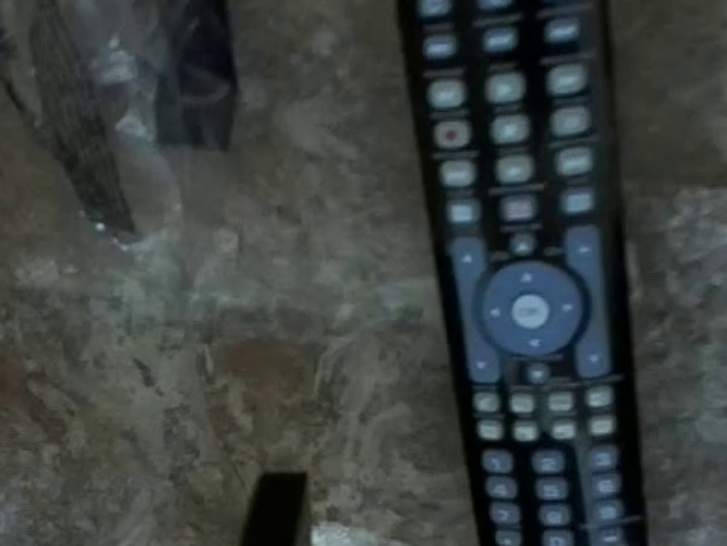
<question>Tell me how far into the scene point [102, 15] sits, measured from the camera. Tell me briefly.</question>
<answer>It's roughly 27.7 cm from the lens.</answer>
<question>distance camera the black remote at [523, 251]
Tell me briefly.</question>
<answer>Close to 25.6 cm.</answer>
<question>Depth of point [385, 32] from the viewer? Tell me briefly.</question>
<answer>I'd say 28.9 cm.</answer>
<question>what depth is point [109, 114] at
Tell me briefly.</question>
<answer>Depth: 28.1 cm.</answer>
